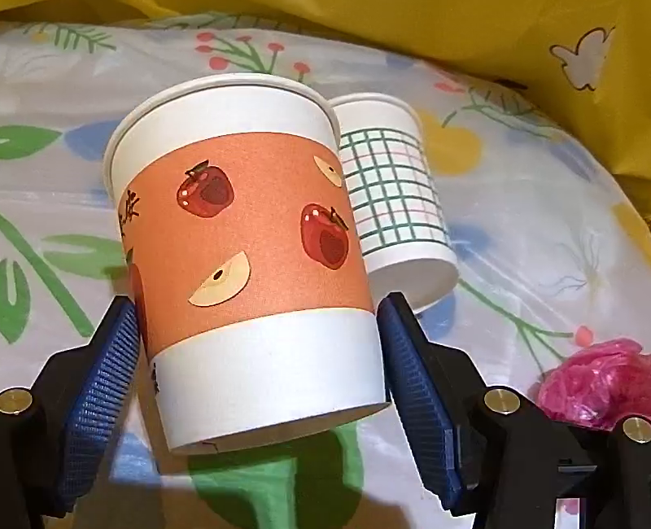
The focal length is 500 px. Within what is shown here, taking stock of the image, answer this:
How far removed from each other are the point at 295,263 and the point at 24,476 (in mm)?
65

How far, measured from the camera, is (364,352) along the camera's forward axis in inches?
4.11

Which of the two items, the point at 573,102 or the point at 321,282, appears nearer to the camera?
the point at 321,282

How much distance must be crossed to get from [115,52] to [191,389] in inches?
9.22

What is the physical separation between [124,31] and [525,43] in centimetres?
27.0

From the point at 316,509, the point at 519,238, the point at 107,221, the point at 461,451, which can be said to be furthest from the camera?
the point at 519,238

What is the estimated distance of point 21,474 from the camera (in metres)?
0.061

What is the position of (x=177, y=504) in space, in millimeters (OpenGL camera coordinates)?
(-42, -75, -134)

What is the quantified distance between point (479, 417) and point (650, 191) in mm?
552

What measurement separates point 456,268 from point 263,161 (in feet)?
0.324

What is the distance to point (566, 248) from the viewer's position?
0.269 meters

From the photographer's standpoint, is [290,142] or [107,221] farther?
[107,221]

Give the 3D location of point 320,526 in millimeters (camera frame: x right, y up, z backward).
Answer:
(1, -85, -144)

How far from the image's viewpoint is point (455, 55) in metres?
0.328

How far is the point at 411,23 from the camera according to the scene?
1.016 ft

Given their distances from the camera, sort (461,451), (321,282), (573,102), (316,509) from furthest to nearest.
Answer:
1. (573,102)
2. (316,509)
3. (321,282)
4. (461,451)

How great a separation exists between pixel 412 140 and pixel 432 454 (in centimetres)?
14.4

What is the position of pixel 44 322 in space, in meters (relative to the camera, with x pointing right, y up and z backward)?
(-0.097, -0.024, -0.154)

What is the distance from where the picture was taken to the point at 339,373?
98 millimetres

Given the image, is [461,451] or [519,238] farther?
[519,238]

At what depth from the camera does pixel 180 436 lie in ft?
0.316

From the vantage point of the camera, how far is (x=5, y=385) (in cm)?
13.4

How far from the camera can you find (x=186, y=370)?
0.096 meters
